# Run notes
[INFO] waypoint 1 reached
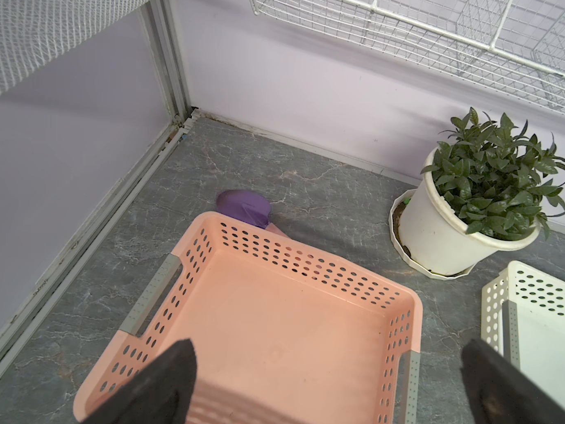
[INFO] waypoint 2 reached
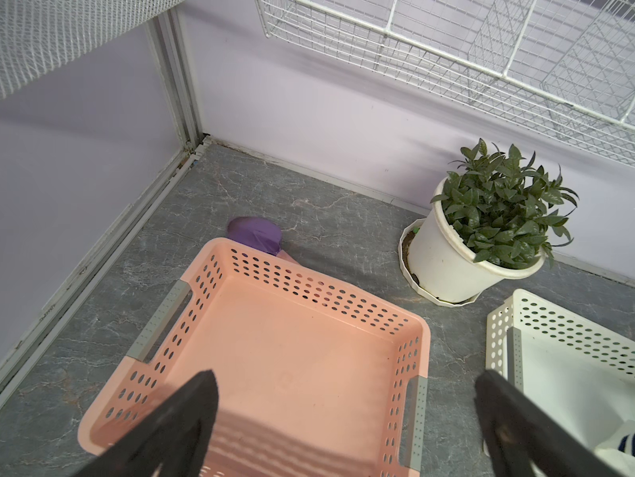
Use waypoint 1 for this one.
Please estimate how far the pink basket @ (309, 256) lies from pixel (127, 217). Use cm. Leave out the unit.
28.3
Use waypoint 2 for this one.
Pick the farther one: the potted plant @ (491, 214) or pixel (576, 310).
pixel (576, 310)
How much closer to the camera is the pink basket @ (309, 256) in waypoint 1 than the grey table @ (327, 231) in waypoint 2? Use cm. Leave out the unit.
12.3
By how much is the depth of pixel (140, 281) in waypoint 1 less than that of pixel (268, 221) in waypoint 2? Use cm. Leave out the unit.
7.1
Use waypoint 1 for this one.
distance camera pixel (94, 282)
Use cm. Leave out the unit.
40.2
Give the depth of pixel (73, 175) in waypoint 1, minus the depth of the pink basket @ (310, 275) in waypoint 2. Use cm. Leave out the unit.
9.2
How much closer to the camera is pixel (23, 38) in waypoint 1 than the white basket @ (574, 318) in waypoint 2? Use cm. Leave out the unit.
21.2
